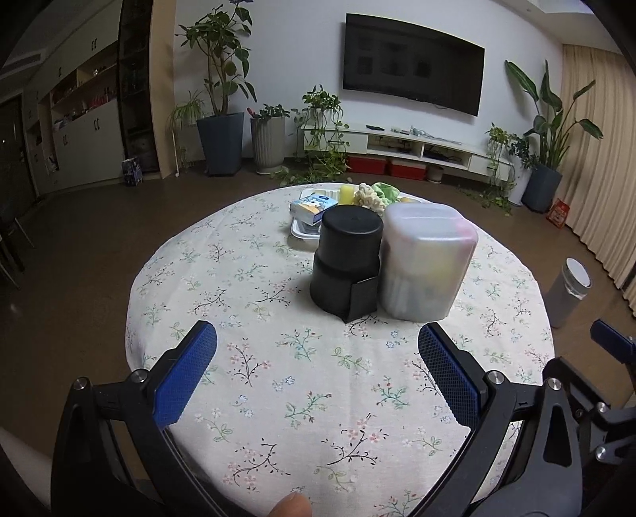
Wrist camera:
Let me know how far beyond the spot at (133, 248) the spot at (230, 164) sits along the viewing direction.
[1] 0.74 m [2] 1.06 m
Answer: [1] 0.74 m
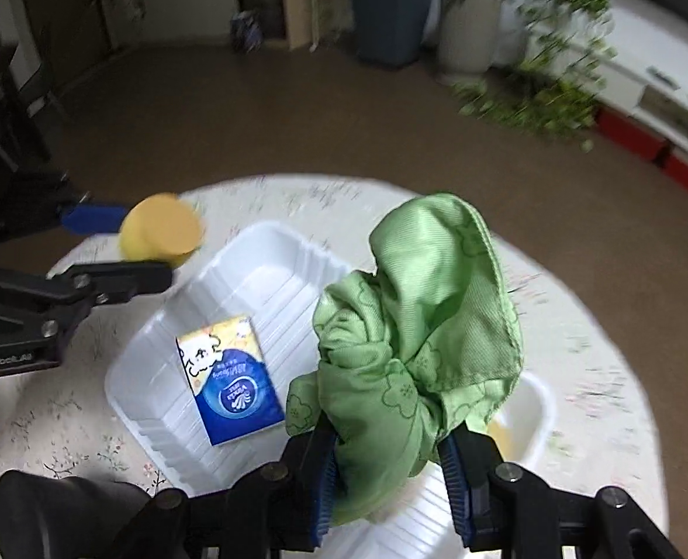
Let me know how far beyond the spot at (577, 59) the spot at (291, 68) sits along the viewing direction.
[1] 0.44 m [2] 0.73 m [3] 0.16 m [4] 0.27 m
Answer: [2] 0.73 m
